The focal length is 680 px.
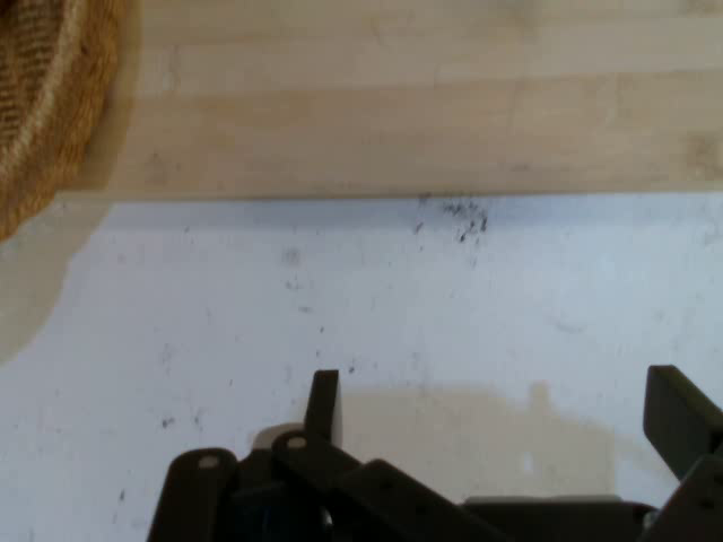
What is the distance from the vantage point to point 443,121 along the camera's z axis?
0.307 m

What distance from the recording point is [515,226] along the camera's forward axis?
30.4cm

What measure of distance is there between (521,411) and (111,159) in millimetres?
225

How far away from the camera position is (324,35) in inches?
12.55

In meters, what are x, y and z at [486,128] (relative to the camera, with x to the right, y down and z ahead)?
(0.055, -0.063, 0.304)

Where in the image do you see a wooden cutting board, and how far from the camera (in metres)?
(428,103), 0.309 metres

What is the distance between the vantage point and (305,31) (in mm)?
321

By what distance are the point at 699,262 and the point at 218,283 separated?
0.214 meters

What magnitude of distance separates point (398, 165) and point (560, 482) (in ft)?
0.509

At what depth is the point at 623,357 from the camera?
292 millimetres

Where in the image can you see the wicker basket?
[45, 103]

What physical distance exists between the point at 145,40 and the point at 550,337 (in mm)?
236

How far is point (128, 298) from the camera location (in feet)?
1.098

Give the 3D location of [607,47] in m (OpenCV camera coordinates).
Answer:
(0.105, -0.095, 0.295)

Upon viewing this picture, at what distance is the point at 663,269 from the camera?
292mm

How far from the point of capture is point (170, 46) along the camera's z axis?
331 millimetres
